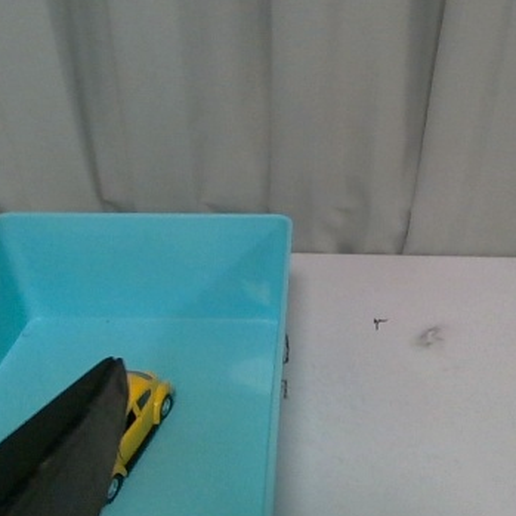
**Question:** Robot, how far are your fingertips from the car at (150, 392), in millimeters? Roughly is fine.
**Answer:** 325

